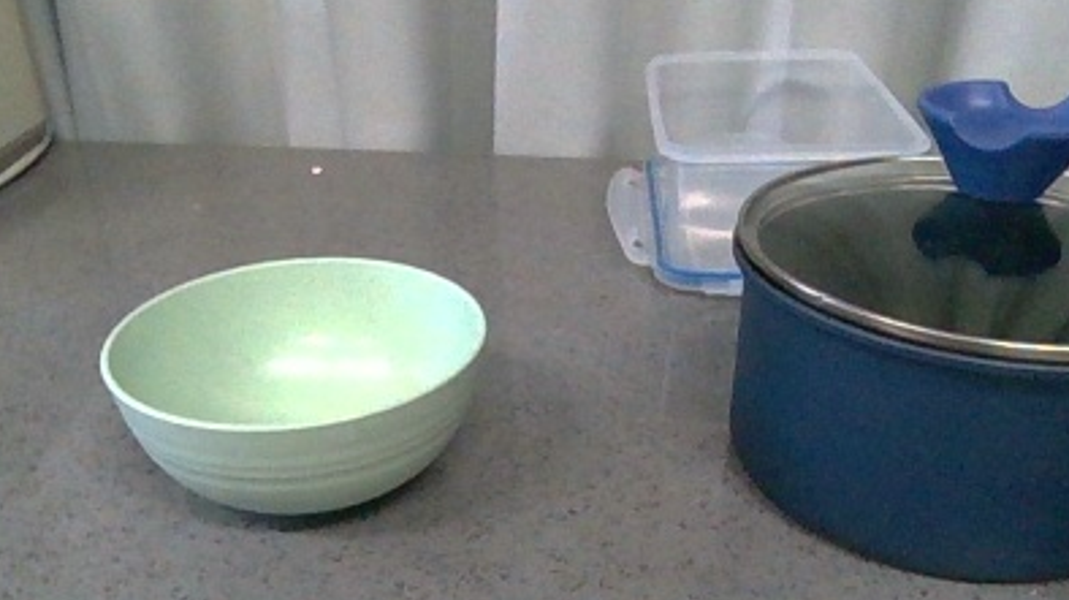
Query: Give me the width of the green bowl, please.
Result: 12.0 centimetres
Query: Report the depth value at the green bowl.
Result: 42.8 centimetres
